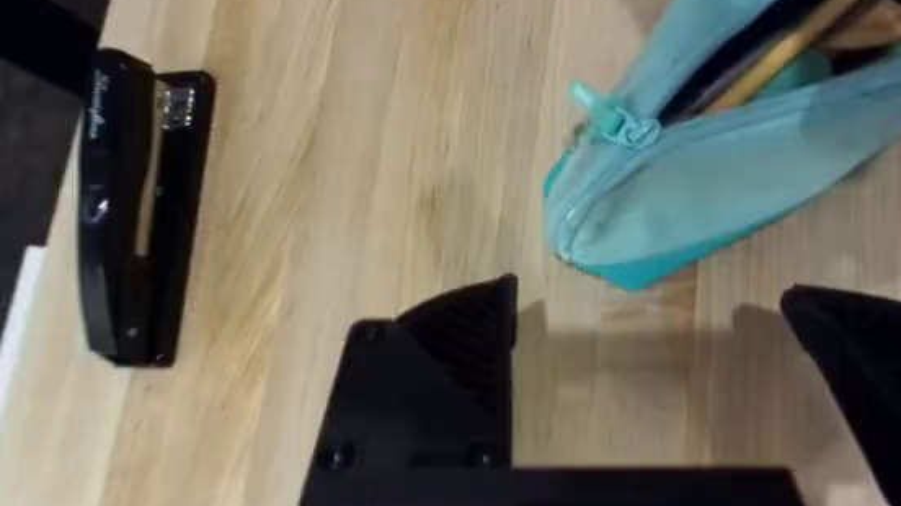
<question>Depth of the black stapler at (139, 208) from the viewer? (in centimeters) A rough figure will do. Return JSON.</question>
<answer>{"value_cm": 34}</answer>
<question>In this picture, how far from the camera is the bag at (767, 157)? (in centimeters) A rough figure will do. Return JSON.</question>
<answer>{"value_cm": 24}</answer>
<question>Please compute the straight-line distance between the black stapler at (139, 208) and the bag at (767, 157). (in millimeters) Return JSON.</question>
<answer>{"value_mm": 331}</answer>
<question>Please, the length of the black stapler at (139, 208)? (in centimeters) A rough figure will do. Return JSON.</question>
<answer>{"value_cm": 17}</answer>
